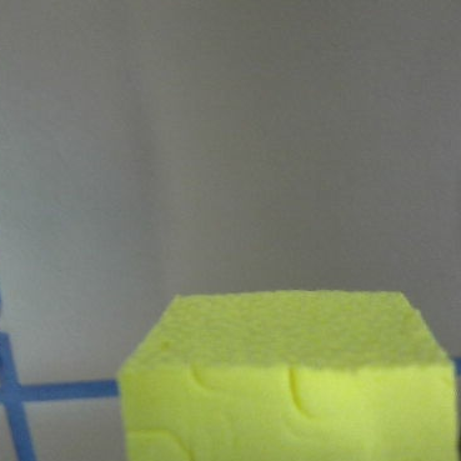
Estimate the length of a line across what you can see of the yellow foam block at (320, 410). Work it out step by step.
True size ≈ 5.6 cm
Endpoints: (121, 410), (456, 410)
Size in the image = 456 - 121 = 335 px
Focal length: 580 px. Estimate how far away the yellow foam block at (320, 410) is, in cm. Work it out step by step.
Distance = focal length × true size / size in the image = 580 × 5.6 / 335 = 9.7 cm
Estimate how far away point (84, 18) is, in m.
0.23
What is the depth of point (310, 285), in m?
0.26
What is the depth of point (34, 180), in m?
0.26
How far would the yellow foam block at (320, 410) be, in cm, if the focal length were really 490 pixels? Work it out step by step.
Distance = focal length × true size / size in the image = 490 × 5.6 / 335 = 8.2 cm
